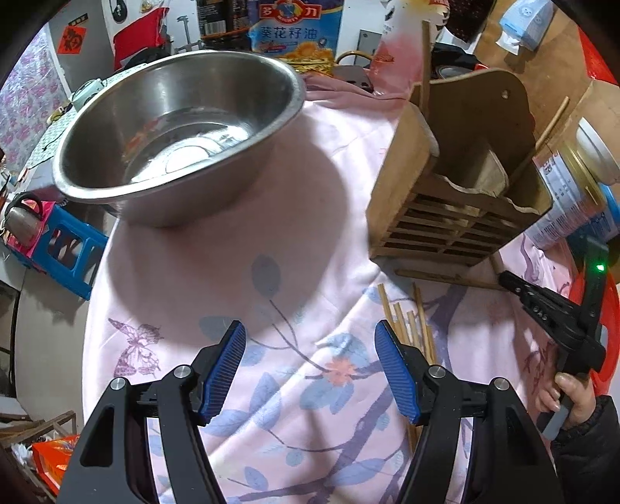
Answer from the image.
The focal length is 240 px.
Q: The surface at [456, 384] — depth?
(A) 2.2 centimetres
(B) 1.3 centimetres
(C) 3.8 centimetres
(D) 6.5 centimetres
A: D
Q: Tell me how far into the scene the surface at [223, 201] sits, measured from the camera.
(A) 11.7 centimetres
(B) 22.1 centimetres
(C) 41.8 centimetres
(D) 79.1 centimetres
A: B
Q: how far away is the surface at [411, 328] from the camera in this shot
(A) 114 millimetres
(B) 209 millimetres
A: B
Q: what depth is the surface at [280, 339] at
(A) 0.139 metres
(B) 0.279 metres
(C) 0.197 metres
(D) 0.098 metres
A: C
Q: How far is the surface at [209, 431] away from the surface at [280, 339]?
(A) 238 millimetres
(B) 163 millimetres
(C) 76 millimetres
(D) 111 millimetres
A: D
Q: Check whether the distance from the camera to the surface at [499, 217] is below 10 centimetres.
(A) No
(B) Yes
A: A
